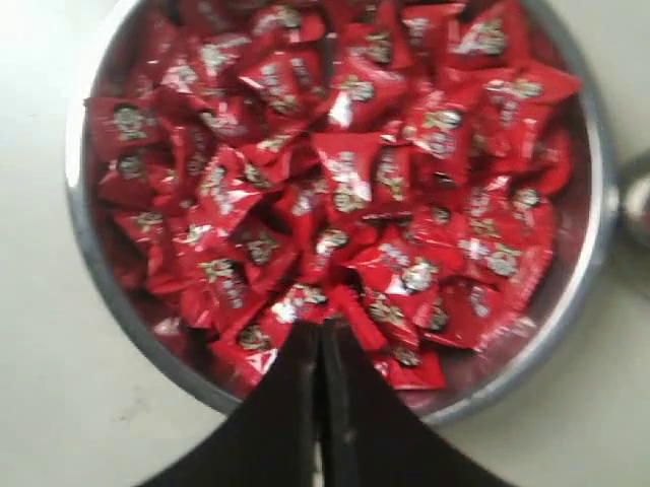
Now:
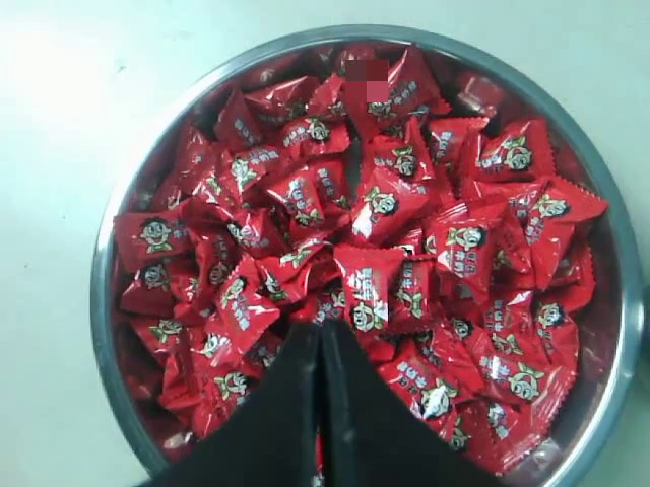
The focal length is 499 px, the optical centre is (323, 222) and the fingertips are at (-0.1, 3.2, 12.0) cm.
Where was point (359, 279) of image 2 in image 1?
[339, 162]
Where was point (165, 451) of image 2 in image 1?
[157, 336]
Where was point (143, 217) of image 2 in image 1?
[115, 102]
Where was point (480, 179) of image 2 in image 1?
[456, 66]
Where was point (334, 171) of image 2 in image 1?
[309, 60]
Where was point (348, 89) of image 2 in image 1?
out of view
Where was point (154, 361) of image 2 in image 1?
[137, 249]
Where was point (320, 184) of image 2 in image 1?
[294, 72]
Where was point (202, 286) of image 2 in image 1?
[180, 177]
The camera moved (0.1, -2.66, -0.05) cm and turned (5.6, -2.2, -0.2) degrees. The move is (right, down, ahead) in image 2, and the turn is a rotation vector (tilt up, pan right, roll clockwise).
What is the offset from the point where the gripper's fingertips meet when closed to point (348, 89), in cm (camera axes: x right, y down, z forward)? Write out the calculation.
In image 1: out of view, so can't triangulate
Depth ≈ 24.0 cm
Right of the camera = (x − centre x) × depth ÷ focal length = (348 − 323) × 24.0 ÷ 499 = 1.2 cm
Down from the camera = (y − centre y) × depth ÷ focal length = (89 − 222) × 24.0 ÷ 499 = -6.4 cm
From the fingertips = (right, down, depth) − fingertips = (1.2, -6.4, 24.0) − (-0.1, 3.2, 12.0) = (1.3, -9.6, 12.0) cm
Between the fingers? no
